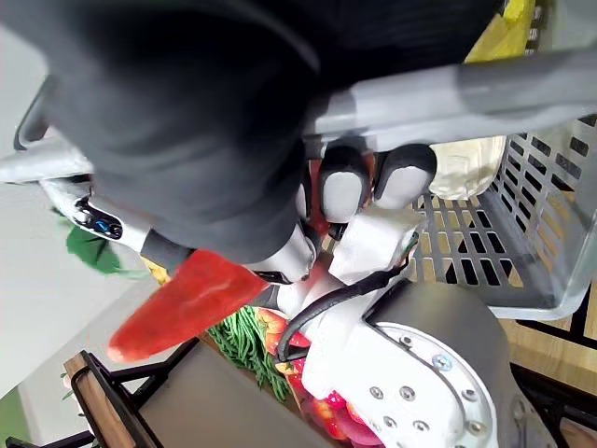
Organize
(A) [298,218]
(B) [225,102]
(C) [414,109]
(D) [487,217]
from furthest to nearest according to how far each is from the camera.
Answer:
(D) [487,217], (A) [298,218], (C) [414,109], (B) [225,102]

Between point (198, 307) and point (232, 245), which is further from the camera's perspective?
point (198, 307)

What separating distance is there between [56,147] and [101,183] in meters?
0.094

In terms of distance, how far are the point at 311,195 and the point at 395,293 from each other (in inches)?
2.96

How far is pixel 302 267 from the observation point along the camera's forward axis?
11.4cm

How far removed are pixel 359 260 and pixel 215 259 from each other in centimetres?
7.6

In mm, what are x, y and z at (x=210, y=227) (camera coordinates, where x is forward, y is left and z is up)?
(71, 20, 2)

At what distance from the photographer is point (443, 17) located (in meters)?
0.065

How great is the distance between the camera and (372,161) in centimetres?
9.5

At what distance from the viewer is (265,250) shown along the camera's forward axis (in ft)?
0.295

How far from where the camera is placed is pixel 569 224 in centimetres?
23.9

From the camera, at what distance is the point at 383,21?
6.5cm

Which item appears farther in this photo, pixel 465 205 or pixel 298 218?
pixel 465 205

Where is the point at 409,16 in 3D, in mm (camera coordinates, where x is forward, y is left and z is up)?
(64, -27, 50)

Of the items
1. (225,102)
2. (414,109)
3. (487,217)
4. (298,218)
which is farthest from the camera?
(487,217)

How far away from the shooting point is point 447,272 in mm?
314

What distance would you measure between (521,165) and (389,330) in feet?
0.976

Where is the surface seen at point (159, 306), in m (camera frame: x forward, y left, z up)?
(0.146, 0.068, -0.037)

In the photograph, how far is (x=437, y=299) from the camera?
139mm

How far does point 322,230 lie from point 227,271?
5.5 cm

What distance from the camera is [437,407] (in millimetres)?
120

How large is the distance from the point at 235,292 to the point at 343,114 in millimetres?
107
